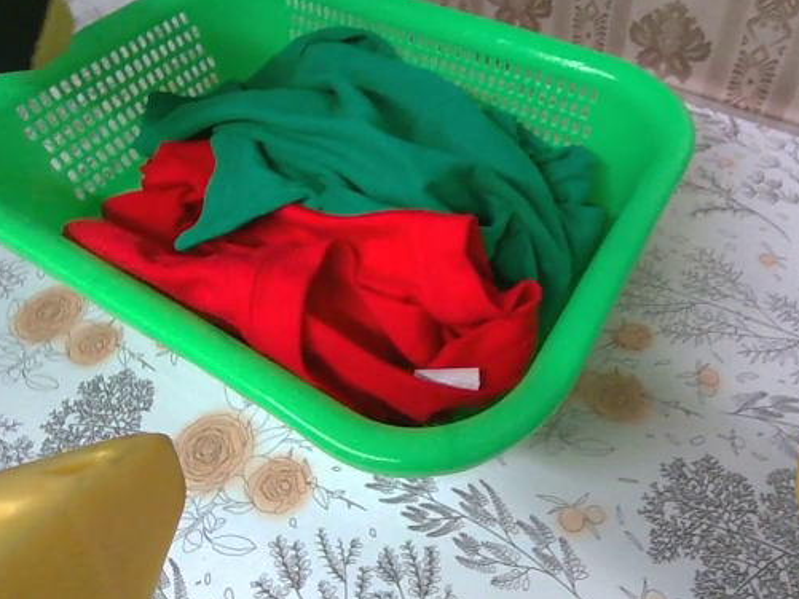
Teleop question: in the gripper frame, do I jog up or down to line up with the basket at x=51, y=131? Down
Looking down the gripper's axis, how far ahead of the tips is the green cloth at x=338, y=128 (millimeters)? 224 mm
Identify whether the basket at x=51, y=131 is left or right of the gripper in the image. Left
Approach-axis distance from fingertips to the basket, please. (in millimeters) 303 mm
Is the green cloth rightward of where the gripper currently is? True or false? False
